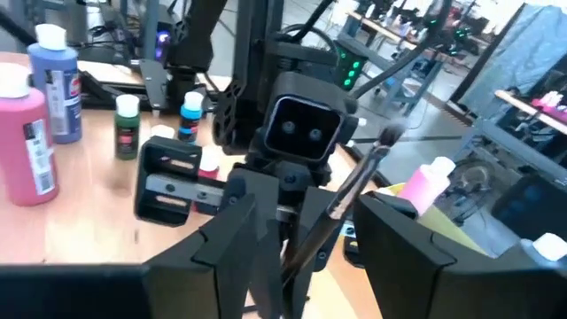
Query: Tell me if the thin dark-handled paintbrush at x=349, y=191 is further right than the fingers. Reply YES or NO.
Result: YES.
